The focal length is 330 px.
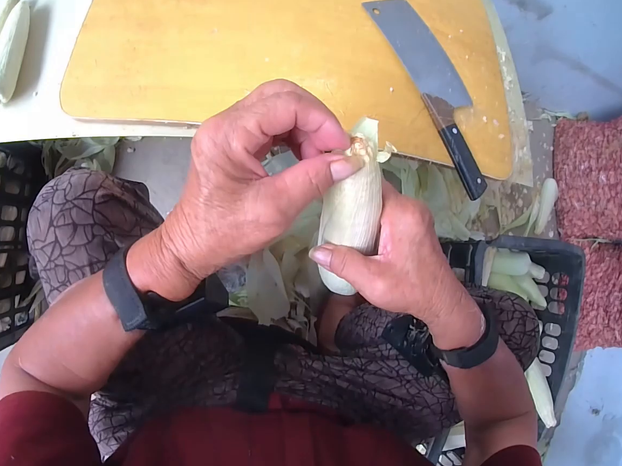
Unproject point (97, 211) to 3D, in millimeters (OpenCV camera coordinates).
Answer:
(-155, -16, 206)

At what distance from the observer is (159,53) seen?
0.294 meters

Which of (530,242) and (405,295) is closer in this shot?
(405,295)

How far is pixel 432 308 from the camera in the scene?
0.750 ft

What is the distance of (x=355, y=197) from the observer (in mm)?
200

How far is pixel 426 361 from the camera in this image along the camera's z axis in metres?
0.273

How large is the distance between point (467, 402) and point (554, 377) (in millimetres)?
465

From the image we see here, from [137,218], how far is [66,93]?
0.189 m

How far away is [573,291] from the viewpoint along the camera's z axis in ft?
1.712

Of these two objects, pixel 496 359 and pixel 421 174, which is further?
pixel 421 174

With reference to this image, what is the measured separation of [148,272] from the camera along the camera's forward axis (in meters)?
0.168

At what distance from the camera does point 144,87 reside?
0.290 m

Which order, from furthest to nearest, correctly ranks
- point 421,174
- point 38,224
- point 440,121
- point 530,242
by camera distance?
1. point 421,174
2. point 530,242
3. point 440,121
4. point 38,224

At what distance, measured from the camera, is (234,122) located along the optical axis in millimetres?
148

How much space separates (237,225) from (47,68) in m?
0.360

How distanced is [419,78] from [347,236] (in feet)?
0.882

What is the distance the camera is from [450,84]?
0.387m

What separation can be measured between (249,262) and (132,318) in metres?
0.424

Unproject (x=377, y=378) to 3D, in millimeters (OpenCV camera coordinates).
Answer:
(80, 165, 349)

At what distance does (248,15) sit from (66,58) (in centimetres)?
23.1

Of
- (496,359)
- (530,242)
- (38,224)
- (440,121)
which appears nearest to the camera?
(38,224)

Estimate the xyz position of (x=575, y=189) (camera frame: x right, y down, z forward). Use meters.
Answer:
(0.737, -0.115, 0.689)

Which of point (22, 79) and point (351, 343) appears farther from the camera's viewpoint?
point (351, 343)
